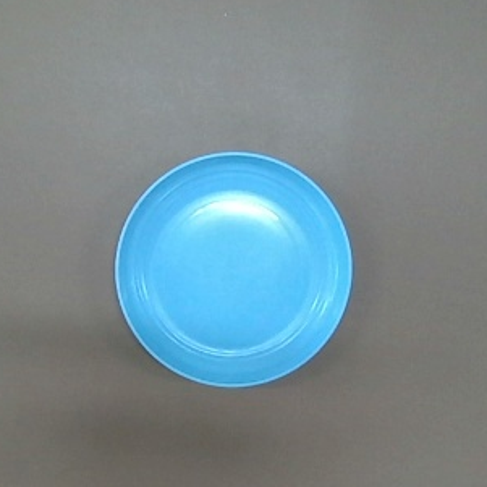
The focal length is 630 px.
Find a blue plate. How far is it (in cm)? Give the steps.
Position in the image: (233, 253)
Opposite edges: (150, 352), (316, 186)
Size in pixels = sqrt((316 - 150)**2 + (352 - 186)**2) = 235 px
Physical size ~ 19.5 cm
Distance = focal length * physical size / size in pixels = 630 * 19.5 / 235 = 52.3 cm
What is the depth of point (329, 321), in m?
0.531
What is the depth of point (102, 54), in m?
0.517
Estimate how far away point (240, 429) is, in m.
0.569
